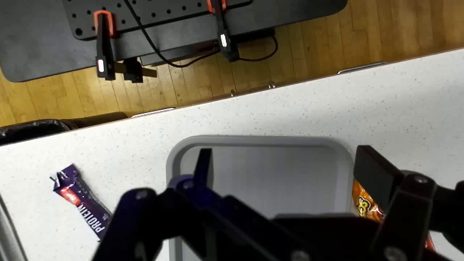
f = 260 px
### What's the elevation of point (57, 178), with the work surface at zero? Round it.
about 2 centimetres

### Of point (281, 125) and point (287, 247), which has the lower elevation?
point (281, 125)

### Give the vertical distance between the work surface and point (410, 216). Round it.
about 35 centimetres

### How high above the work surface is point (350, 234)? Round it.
about 35 centimetres

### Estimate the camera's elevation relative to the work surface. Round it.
about 43 centimetres

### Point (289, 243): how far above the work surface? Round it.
about 36 centimetres

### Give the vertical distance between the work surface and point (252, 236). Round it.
about 36 centimetres

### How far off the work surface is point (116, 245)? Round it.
about 36 centimetres

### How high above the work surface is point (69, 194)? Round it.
about 2 centimetres

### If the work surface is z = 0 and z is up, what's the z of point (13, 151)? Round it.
about 0 centimetres

